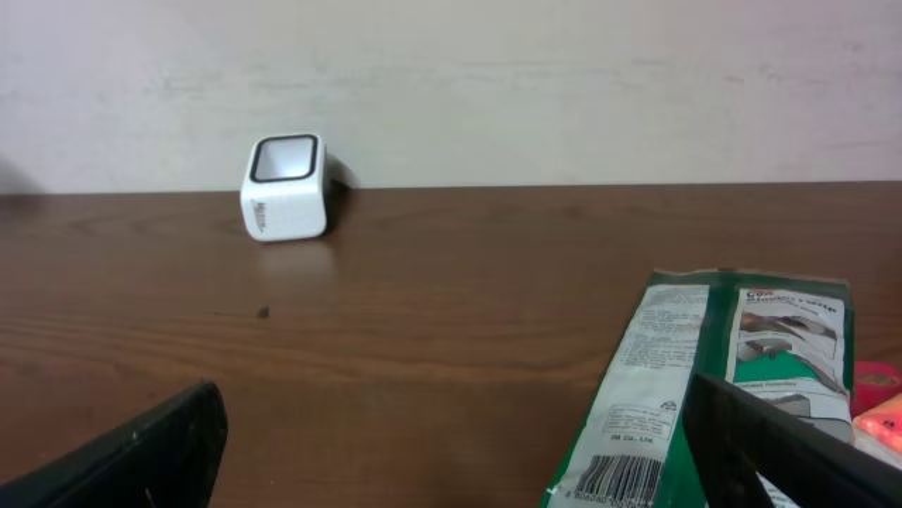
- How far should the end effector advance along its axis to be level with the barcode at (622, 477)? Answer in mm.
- ~84 mm
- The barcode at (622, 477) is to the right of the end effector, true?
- yep
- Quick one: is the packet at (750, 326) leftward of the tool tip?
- nope
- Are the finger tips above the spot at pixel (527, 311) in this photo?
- nope
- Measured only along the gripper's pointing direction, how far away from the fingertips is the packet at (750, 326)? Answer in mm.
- ~174 mm
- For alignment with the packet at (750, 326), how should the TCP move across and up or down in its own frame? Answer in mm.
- right: 193 mm / down: 93 mm
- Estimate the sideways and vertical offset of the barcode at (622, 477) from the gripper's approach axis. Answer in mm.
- right: 85 mm / down: 120 mm
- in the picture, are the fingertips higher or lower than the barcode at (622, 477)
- higher
